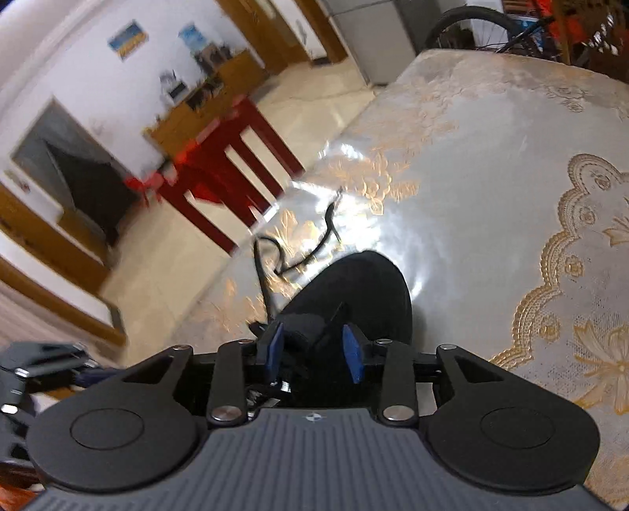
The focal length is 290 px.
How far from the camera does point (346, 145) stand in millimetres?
437

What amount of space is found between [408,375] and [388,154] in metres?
0.362

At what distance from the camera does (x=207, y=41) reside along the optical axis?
2899 millimetres

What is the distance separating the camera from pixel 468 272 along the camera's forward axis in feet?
0.774

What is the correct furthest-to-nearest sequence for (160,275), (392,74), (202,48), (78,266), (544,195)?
1. (202,48)
2. (78,266)
3. (160,275)
4. (392,74)
5. (544,195)

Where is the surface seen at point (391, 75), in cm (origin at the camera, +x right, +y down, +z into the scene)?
(52.4, -122.1, 168.0)

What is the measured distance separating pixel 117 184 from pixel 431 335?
382.6 cm

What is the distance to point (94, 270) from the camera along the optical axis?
8.193 ft

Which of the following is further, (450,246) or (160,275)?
(160,275)

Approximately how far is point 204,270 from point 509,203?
1.713 m

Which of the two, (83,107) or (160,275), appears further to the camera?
(83,107)

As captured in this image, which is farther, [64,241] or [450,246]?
[64,241]

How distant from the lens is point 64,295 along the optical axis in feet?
5.287

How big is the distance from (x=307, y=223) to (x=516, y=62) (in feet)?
1.714

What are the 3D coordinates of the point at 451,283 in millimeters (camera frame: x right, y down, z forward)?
(121, 25, 239)

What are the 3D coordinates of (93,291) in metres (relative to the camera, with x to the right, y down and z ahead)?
(-2.378, 0.393, 2.502)

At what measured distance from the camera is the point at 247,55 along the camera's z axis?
3.149 m

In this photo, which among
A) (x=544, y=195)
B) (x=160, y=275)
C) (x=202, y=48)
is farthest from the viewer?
(x=202, y=48)

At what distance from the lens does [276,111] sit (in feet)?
9.322

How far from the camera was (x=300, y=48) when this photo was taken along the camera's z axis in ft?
9.277

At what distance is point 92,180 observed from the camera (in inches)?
107.11

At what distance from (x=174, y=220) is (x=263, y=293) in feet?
7.898

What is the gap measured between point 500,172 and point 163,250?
2394 mm
